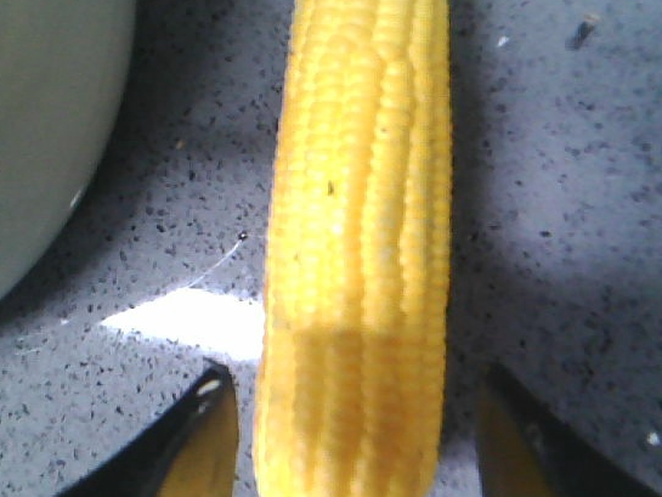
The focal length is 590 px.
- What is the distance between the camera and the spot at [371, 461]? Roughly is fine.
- 0.14 metres
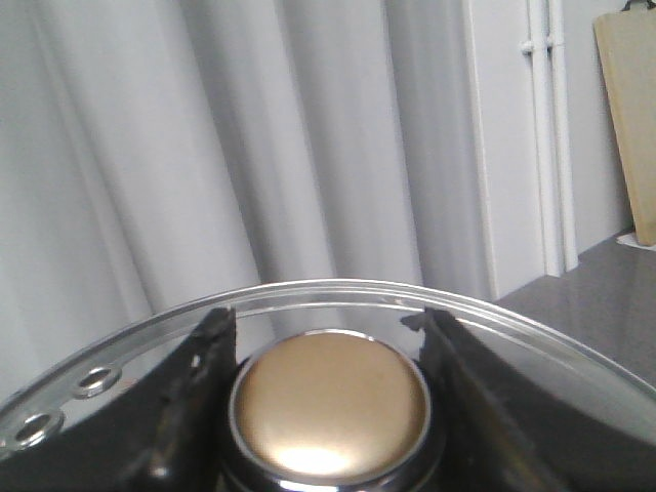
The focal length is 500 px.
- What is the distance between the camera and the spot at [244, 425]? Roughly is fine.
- 0.09 metres
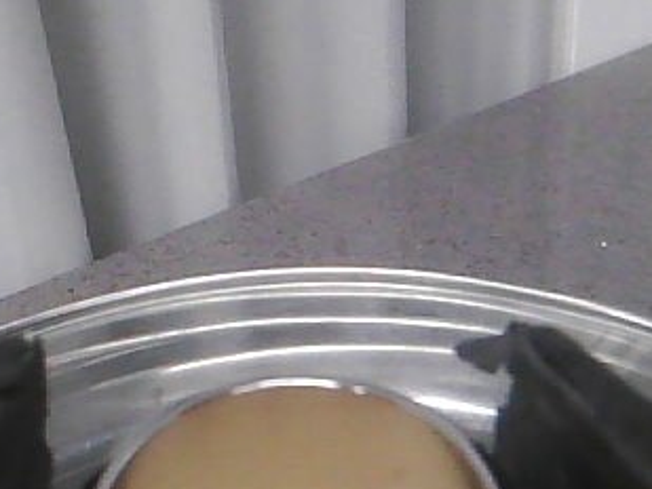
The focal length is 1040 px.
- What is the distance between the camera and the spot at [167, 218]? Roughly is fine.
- 0.56 metres
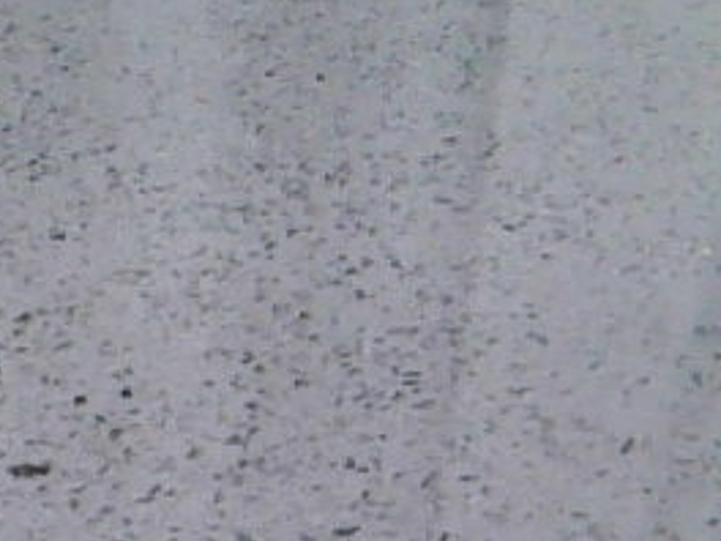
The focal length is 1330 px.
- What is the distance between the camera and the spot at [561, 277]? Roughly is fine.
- 0.25 metres
